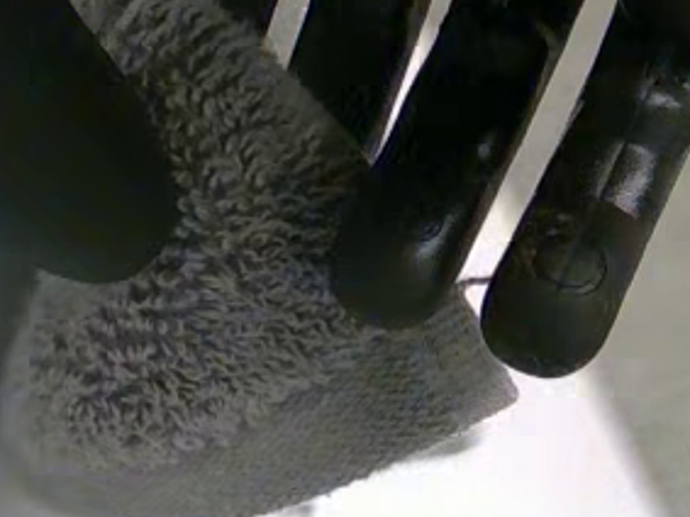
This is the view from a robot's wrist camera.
Work out whether pixel (615, 374) or pixel (557, 481) is the more distant one. pixel (615, 374)
What's the depth of pixel (449, 464) in this frame, in cm? Number only. 43.7
How far is pixel (669, 413) from me, looking through this camera, in cm? Number only. 62.7
From the camera, how far is pixel (635, 418), in cm? Number only. 63.7
Pixel (661, 510) — depth, in cm? Number only. 63.3
What's the spatial distance between pixel (615, 374) and pixel (669, 413), in cm? Number only. 4.1
